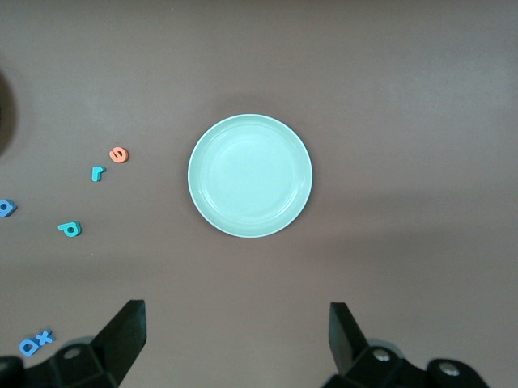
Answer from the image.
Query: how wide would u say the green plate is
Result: approx. 20.0 centimetres
